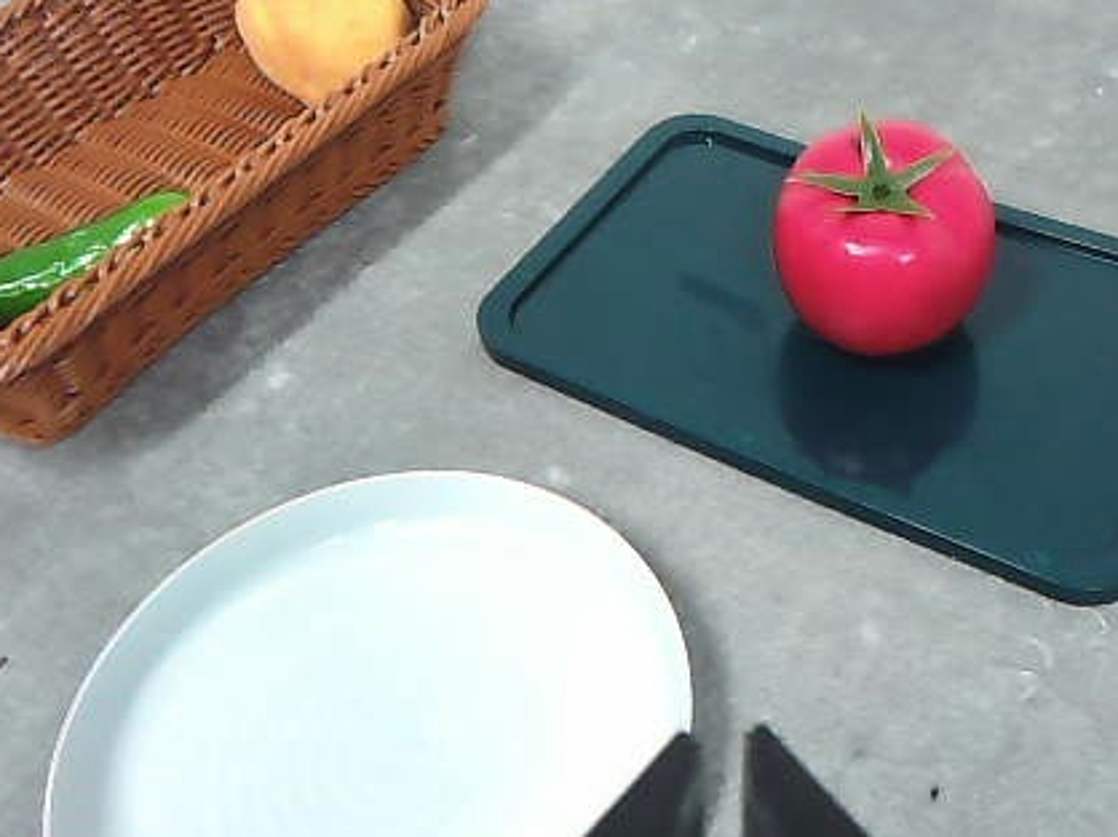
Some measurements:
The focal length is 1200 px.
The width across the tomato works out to 75 millimetres.
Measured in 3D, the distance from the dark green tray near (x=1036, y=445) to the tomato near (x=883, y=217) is 94 millimetres.
